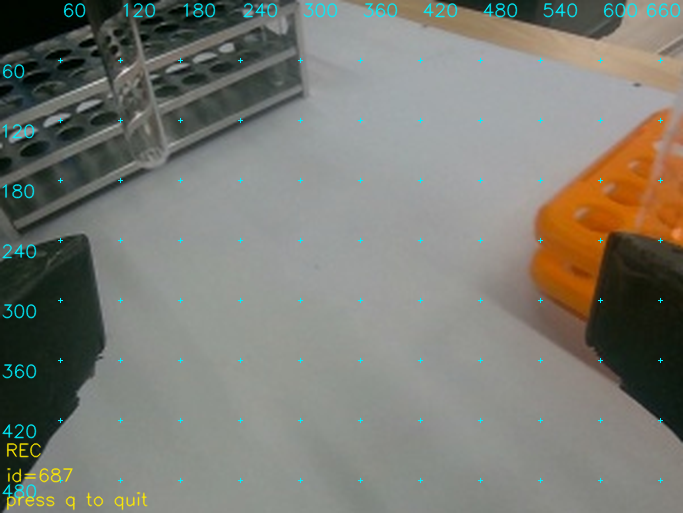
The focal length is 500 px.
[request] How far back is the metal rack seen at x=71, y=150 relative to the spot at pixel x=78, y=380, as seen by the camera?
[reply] The metal rack seen at x=71, y=150 sits 21.9 cm further back.
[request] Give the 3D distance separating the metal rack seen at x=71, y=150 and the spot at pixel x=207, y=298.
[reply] approx 13.7 cm
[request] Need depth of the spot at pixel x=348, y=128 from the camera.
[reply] Somewhere near 36.2 cm.
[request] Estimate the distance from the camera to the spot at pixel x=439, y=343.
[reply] I'd estimate 22.8 cm.
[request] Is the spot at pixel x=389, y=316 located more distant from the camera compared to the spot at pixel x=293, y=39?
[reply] No
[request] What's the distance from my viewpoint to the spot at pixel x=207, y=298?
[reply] 25.6 cm from the camera.
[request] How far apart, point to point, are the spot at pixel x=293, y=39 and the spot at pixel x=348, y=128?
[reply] Best guess: 8.1 cm.
